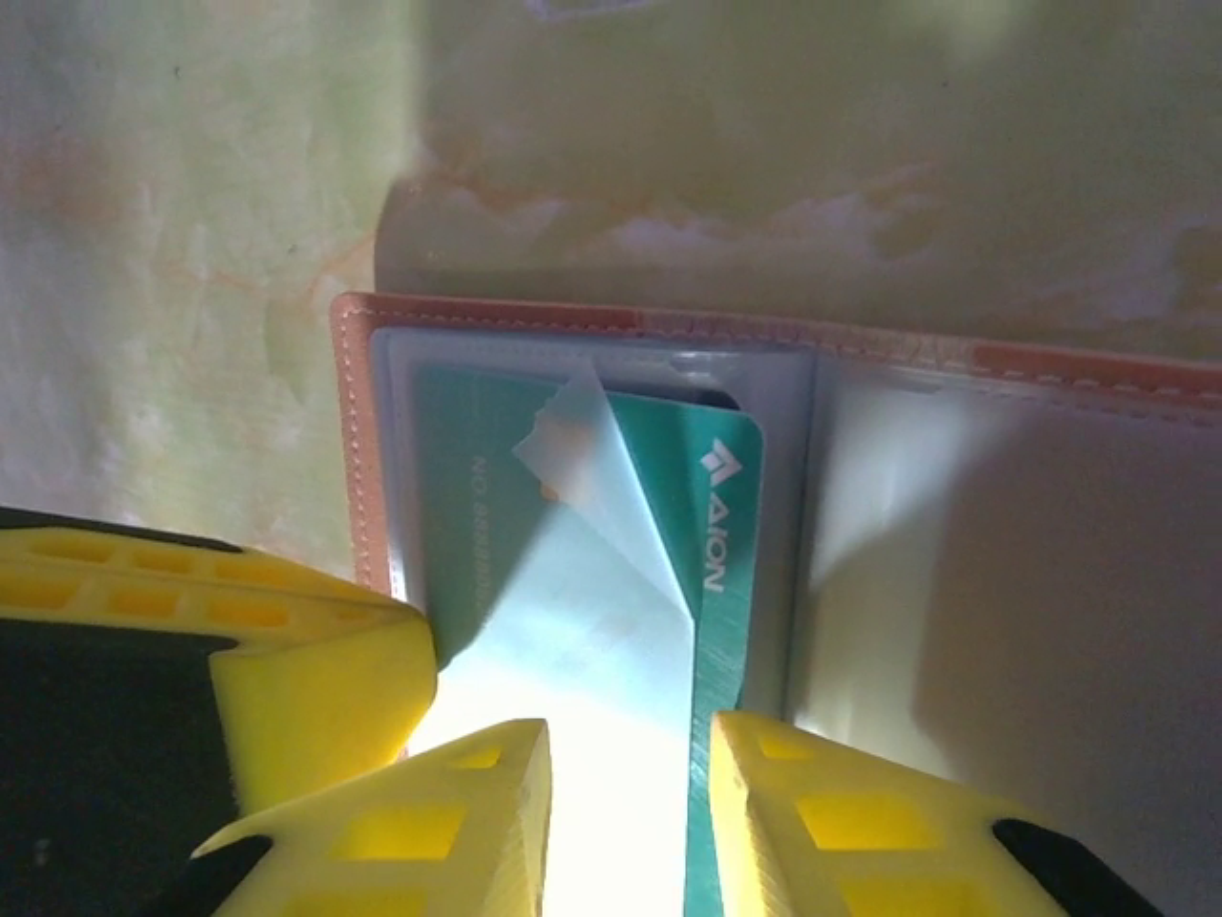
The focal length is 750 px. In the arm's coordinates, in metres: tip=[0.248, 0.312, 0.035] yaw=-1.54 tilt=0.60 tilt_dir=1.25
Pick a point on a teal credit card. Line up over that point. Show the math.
Teal credit card: pixel (592, 612)
Where the gripper would land: (660, 721)
Error right in the picture ≈ -0.010 m
Error up in the picture ≈ 0.014 m
Picture right, in the arm's axes = (cos(yaw), sin(yaw)) = (cos(-1.54), sin(-1.54)) = (0.031, -1.000)
Picture up, in the arm's axes = (-sin(yaw), cos(yaw)) = (1.000, 0.031)
Move = error right × picture right + error up × picture up = -0.010 × (0.031, -1.000) + 0.014 × (1.000, 0.031) = (0.014, 0.010) m
Goal = tip + move = (0.248, 0.312) + (0.014, 0.010) = (0.262, 0.322) m
Distance to move = √(0.014² + 0.010²) = 0.017 m
Lined up before moving (within 0.02 m)? 0.017 < 0.02, so yes
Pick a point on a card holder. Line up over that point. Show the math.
Card holder: pixel (995, 553)
Where the gripper would land: (660, 721)
Error right in the picture ≈ 0.037 m
Error up in the picture ≈ 0.026 m
Picture right, in the arm's axes = (cos(yaw), sin(yaw)) = (cos(-1.54), sin(-1.54)) = (0.031, -1.000)
Picture up, in the arm's axes = (-sin(yaw), cos(yaw)) = (1.000, 0.031)
Move = error right × picture right + error up × picture up = 0.037 × (0.031, -1.000) + 0.026 × (1.000, 0.031) = (0.027, -0.036) m
Goal = tip + move = (0.248, 0.312) + (0.027, -0.036) = (0.275, 0.276) m
Distance to move = √(0.027² + (-0.036)²) = 0.045 m
Lined up before moving (within 0.02 m)? 0.045 ≥ 0.02, so no
